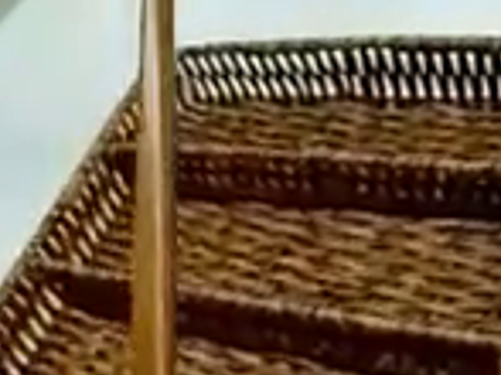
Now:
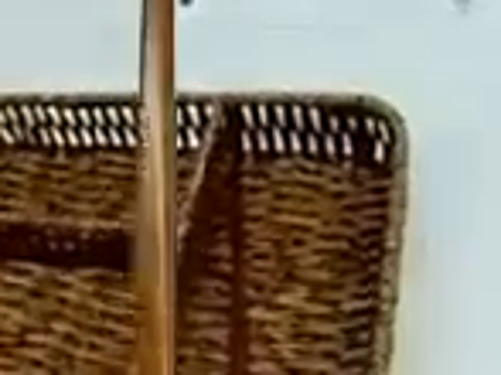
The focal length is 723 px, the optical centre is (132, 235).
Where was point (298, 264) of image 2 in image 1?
out of view
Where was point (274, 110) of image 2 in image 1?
out of view
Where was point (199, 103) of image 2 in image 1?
out of view
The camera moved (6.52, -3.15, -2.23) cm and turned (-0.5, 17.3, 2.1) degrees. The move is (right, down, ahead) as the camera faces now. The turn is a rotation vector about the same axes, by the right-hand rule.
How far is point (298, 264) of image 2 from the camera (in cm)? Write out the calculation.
In image 1: out of view, so can't triangulate
Depth ≈ 34.5 cm
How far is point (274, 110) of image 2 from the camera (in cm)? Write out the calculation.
In image 1: out of view, so can't triangulate
Depth ≈ 35.9 cm
